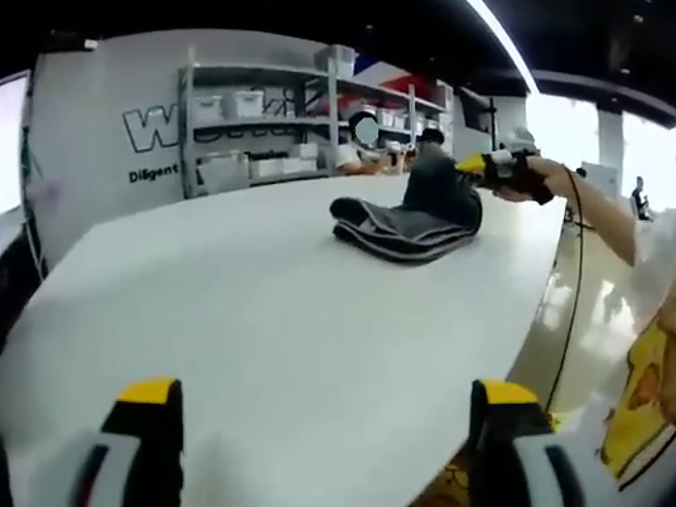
Judge whether point [260, 126] lies more than 4 meters away from the camera. nope
Point [235, 435]: less than 0.06 meters from camera? nope
point [503, 194] further than 0.8 meters from cam nope
What's the length of the vector from point [153, 134] to point [162, 115]? Tell me briefly. Roughly 0.21 meters.
In this picture, how far from the camera is point [153, 134]? Tell me briefly. Approximately 1.92 meters.
depth from camera for point [489, 192]
Tell me briefly. 1.09 meters from the camera.
Measure the straight-line distance from point [503, 194] to point [260, 126]. Tell me briefly. It comes to 2.92 meters.
